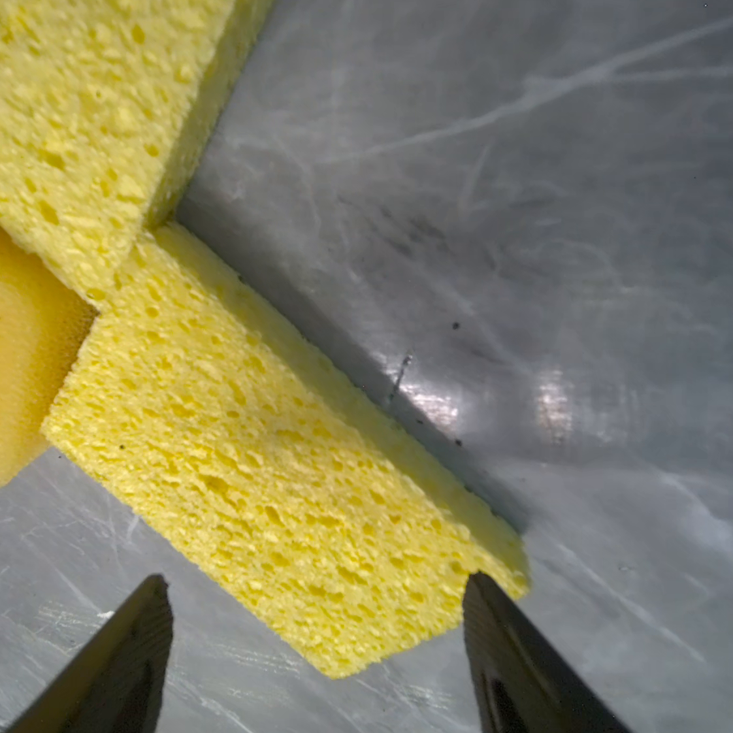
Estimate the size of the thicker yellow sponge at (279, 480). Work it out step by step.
Real span: about 12.1 cm
Edge pixels: (98, 316), (445, 630)
Apparent span = sqrt((445 - 98)^2 + (630 - 316)^2) = 468 px
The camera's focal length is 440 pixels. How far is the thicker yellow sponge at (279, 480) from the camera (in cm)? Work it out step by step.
Distance from the camera = focal length * real span / apparent span = 440 * 12.1 / 468 = 11.4 cm
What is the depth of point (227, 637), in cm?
17.7
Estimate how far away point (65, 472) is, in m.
0.162
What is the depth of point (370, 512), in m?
0.112
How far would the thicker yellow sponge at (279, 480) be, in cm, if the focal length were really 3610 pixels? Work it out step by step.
Distance from the camera = focal length * real span / apparent span = 3610 * 12.1 / 468 = 93.3 cm
